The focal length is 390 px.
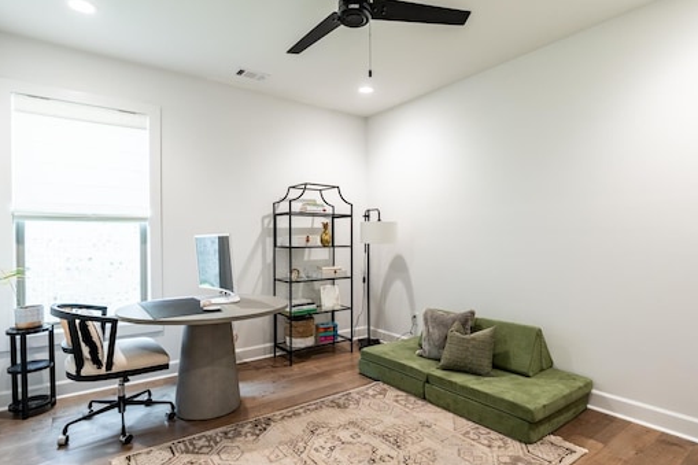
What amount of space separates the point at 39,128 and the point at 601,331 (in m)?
4.68

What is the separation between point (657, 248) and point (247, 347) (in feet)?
12.3

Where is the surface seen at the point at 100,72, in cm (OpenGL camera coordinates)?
(-213, 137, -349)

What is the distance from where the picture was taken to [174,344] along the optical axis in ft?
12.4

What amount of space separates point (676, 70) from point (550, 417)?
2.42 meters

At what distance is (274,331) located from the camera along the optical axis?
14.1 feet

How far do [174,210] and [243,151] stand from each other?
0.95 m

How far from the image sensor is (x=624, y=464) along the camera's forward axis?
7.10 ft

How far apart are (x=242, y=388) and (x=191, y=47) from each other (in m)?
2.90

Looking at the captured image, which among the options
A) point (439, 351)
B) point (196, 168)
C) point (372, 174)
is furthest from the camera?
point (372, 174)

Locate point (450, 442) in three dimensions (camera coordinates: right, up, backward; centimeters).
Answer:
(65, -134, -244)

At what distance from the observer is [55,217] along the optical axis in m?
3.33

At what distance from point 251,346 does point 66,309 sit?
1884 mm

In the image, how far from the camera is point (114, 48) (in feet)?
11.1

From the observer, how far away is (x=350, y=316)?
4.96m

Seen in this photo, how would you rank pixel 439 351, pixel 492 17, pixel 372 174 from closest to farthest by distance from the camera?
pixel 492 17 → pixel 439 351 → pixel 372 174

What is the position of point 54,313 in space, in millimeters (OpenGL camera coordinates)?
(-1803, -500, -2447)

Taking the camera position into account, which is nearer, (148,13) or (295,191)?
(148,13)

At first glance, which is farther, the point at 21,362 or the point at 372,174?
the point at 372,174

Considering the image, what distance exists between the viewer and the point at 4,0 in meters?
2.71

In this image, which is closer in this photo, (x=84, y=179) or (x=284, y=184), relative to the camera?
(x=84, y=179)

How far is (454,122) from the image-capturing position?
158 inches

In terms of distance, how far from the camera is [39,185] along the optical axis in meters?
3.25
